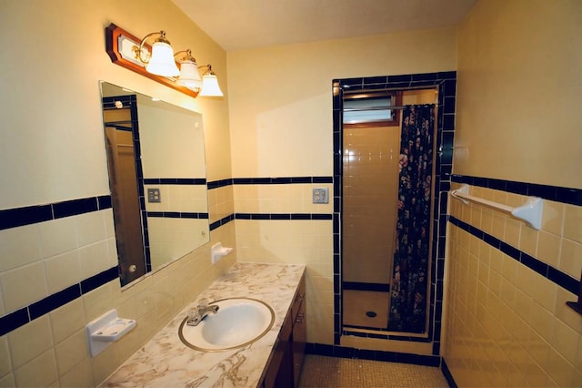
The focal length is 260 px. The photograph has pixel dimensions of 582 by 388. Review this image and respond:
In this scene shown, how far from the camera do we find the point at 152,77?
4.01 ft

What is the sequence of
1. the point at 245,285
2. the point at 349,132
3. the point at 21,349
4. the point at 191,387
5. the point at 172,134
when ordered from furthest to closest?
the point at 349,132 > the point at 245,285 > the point at 172,134 > the point at 191,387 > the point at 21,349

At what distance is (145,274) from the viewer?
1196 millimetres

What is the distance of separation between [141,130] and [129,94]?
0.54 feet

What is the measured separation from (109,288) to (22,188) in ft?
1.54

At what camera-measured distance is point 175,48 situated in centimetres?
140

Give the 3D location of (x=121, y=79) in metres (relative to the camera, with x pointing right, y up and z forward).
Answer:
(-0.69, 0.46, 1.06)

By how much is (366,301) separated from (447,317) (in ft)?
3.63

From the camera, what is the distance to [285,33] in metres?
1.73

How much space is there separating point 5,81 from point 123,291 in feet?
2.60

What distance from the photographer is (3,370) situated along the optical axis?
69 centimetres

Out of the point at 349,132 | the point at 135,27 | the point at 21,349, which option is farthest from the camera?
the point at 349,132

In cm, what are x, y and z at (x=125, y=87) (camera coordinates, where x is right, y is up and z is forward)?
(-69, 44, 108)

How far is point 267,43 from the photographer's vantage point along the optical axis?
1.87 m

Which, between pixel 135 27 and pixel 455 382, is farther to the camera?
pixel 455 382

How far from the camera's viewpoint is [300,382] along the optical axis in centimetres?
190

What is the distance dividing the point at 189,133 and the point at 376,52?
1362 mm

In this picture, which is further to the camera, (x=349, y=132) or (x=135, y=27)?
(x=349, y=132)

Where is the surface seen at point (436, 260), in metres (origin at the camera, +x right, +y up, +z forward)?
(1.06, -0.48, 1.92)

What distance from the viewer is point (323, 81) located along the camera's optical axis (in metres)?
1.88

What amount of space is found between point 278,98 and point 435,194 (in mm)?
1332

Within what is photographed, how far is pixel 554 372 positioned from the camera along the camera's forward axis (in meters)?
0.91

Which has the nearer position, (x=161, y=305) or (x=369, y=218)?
(x=161, y=305)
